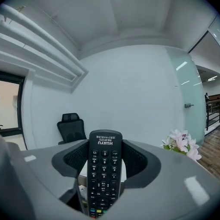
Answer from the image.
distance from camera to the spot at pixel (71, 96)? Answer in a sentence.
From the look of it, the spot at pixel (71, 96) is 140.2 cm from the camera.
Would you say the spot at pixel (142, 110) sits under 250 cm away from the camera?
yes
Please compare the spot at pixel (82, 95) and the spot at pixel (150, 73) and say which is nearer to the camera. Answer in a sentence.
Between the spot at pixel (82, 95) and the spot at pixel (150, 73), the lens is nearest to the spot at pixel (150, 73).
